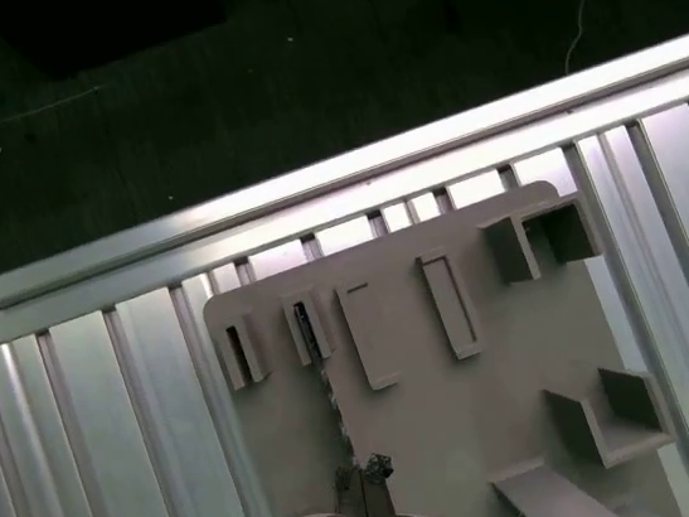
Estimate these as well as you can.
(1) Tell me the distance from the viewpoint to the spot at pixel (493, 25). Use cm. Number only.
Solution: 115.7
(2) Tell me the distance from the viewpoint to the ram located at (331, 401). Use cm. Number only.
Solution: 25.4
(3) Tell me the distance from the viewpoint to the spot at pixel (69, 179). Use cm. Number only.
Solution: 107.5
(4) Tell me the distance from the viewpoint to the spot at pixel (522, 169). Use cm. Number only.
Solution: 29.0
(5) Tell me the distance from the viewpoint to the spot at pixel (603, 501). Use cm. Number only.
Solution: 26.8
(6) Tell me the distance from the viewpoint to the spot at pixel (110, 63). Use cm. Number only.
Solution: 110.7
